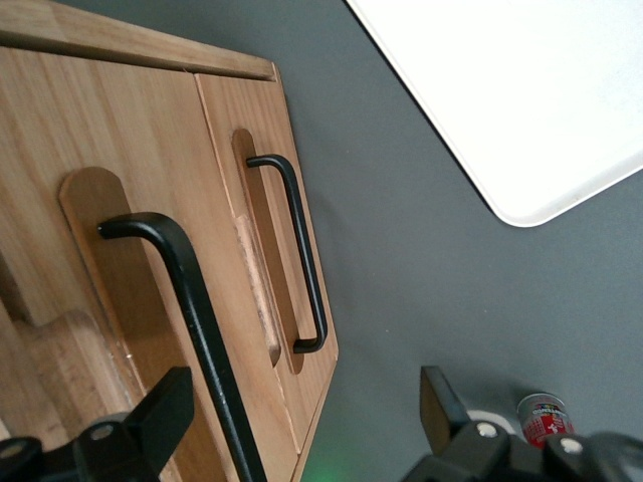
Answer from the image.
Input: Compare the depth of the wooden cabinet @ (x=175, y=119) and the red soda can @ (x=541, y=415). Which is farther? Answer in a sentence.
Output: The red soda can is the more distant one.
